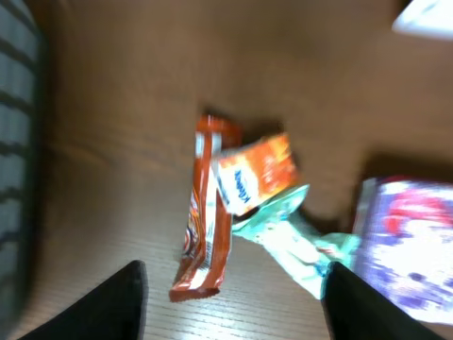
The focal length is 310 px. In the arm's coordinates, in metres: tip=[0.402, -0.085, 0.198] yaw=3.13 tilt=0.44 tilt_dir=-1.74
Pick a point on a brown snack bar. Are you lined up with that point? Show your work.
Brown snack bar: pixel (199, 278)
Going straight down, the gripper lands at: (217, 202)
Gap right in the image ≈ -0.016 m
Gap up in the image ≈ -0.069 m
Image right, in the arm's axes = (cos(yaw), sin(yaw)) = (cos(3.13), sin(3.13)) = (-1.000, 0.012)
Image up, in the arm's axes = (-sin(yaw), cos(yaw)) = (-0.012, -1.000)
Move = gap right × image right + gap up × image up = -0.016 × (-1.000, 0.012) + (-0.069) × (-0.012, -1.000) = (0.017, 0.069) m
Target = tip + move = (0.402, -0.085) + (0.017, 0.069) = (0.419, -0.016) m
Length of the move = √(0.017² + 0.069²) = 0.071 m
Lined up (within 0.02 m)? 0.071 ≥ 0.02, so no
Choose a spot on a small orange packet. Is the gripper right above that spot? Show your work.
Small orange packet: pixel (254, 171)
Going straight down, the gripper lands at: (217, 202)
Gap right in the image ≈ 0.032 m
Gap up in the image ≈ 0.028 m
Image right, in the arm's axes = (cos(yaw), sin(yaw)) = (cos(3.13), sin(3.13)) = (-1.000, 0.012)
Image up, in the arm's axes = (-sin(yaw), cos(yaw)) = (-0.012, -1.000)
Move = gap right × image right + gap up × image up = 0.032 × (-1.000, 0.012) + 0.028 × (-0.012, -1.000) = (-0.032, -0.028) m
Target = tip + move = (0.402, -0.085) + (-0.032, -0.028) = (0.370, -0.113) m
Length of the move = √((-0.032)² + (-0.028)²) = 0.043 m
Lined up (within 0.02 m)? 0.043 ≥ 0.02, so no
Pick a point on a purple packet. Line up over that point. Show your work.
Purple packet: pixel (436, 227)
Going straight down, the gripper lands at: (217, 202)
Gap right in the image ≈ 0.186 m
Gap up in the image ≈ -0.018 m
Image right, in the arm's axes = (cos(yaw), sin(yaw)) = (cos(3.13), sin(3.13)) = (-1.000, 0.012)
Image up, in the arm's axes = (-sin(yaw), cos(yaw)) = (-0.012, -1.000)
Move = gap right × image right + gap up × image up = 0.186 × (-1.000, 0.012) + (-0.018) × (-0.012, -1.000) = (-0.186, 0.020) m
Target = tip + move = (0.402, -0.085) + (-0.186, 0.020) = (0.216, -0.065) m
Length of the move = √((-0.186)² + 0.020²) = 0.187 m
Lined up already (within 0.02 m)? 0.187 ≥ 0.02, so no
